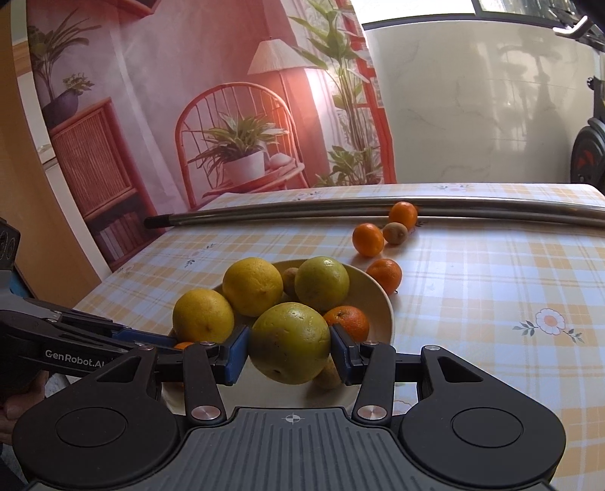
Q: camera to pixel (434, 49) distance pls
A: 87.5cm
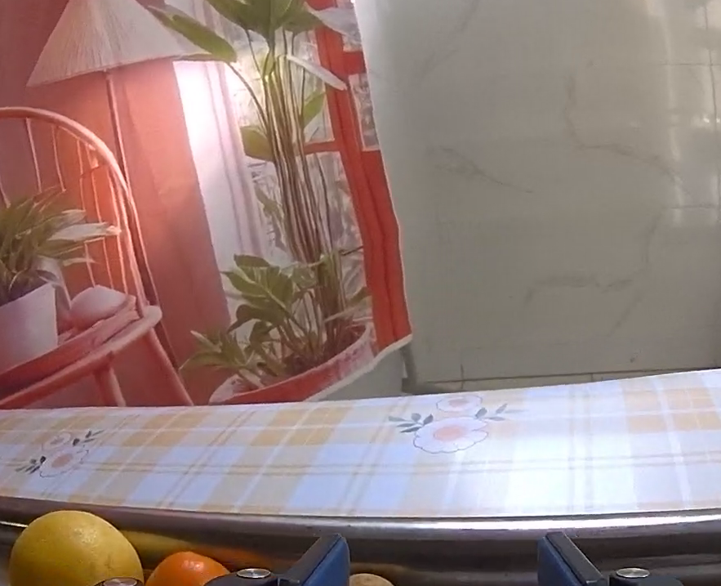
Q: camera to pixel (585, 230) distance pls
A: 119.0cm
